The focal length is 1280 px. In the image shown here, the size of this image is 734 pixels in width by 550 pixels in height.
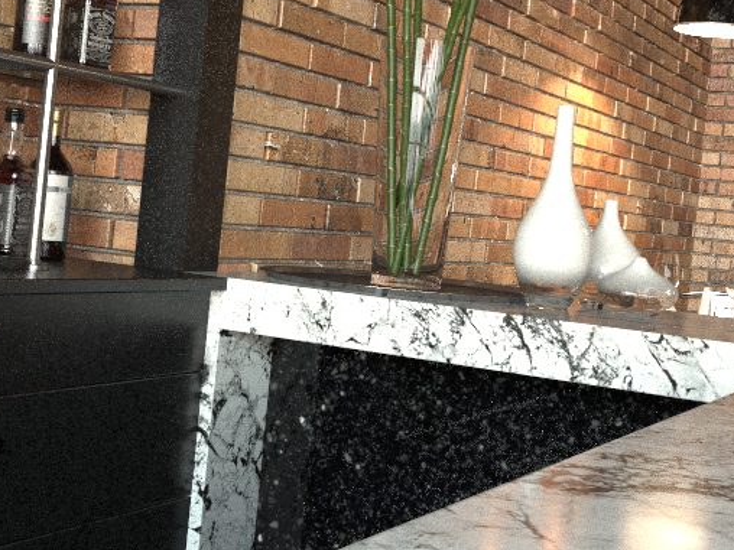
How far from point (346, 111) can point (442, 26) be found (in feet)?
1.86

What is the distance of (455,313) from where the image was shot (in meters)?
2.27

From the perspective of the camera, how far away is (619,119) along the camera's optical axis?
4982 mm

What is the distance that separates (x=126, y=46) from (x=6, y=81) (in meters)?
0.25

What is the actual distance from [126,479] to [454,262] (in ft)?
5.24

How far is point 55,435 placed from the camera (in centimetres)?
217

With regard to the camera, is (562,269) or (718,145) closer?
(562,269)

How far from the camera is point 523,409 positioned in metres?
2.42

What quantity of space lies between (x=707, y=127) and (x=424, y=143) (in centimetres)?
392

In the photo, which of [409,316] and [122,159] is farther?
[122,159]

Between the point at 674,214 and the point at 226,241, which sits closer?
the point at 226,241

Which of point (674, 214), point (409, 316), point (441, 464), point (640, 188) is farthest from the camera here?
point (674, 214)

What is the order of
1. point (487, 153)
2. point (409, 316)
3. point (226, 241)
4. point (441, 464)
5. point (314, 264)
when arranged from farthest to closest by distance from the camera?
point (487, 153)
point (314, 264)
point (226, 241)
point (441, 464)
point (409, 316)

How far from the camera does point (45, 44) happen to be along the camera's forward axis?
7.84 feet

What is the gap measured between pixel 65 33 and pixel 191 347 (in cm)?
66

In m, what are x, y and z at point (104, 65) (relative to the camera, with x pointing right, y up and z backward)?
(-0.52, 0.41, -2.53)

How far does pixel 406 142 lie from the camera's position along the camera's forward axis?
2.63 m

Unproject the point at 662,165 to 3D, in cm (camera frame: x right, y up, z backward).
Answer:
(130, 48, -559)

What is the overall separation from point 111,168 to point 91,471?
26.7 inches

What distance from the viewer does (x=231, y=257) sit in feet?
8.90

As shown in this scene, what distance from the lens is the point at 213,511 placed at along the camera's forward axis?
2.56 meters

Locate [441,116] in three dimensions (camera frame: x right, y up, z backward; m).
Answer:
(0.15, 0.33, -2.62)

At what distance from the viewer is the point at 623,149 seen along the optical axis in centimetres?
506
